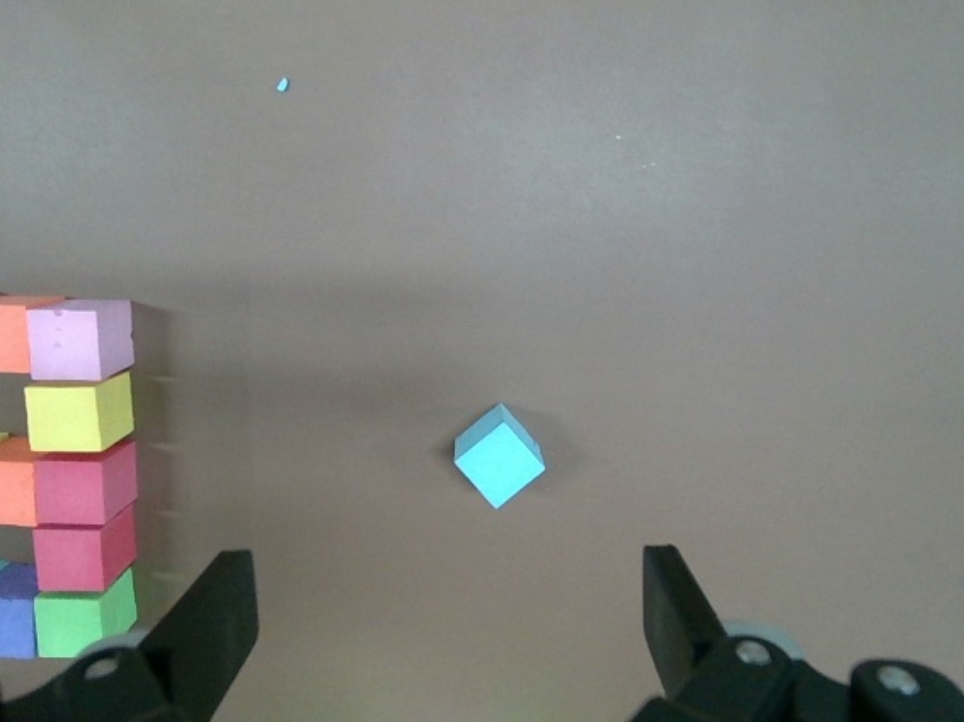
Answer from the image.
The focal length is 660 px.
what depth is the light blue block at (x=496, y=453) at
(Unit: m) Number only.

0.58

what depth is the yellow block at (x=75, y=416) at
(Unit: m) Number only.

0.57

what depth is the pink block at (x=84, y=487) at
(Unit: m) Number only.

0.58

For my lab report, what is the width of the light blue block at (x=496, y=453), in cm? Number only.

6

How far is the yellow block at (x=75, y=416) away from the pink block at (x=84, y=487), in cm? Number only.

7

